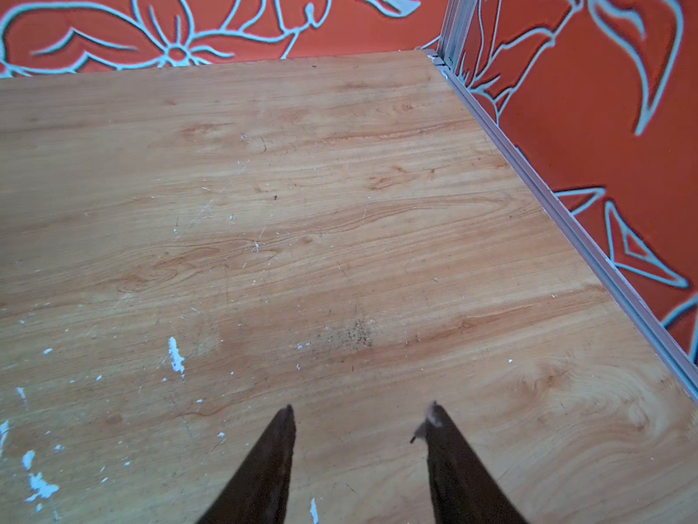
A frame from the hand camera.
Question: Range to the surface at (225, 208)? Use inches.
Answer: 11.8in

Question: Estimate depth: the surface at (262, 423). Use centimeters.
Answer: 20.5cm

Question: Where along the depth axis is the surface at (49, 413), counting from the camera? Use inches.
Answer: 8.1in

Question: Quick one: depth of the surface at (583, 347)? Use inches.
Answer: 9.3in

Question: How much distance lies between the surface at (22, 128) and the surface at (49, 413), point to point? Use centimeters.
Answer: 33.5cm

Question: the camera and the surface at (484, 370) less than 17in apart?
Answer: Yes

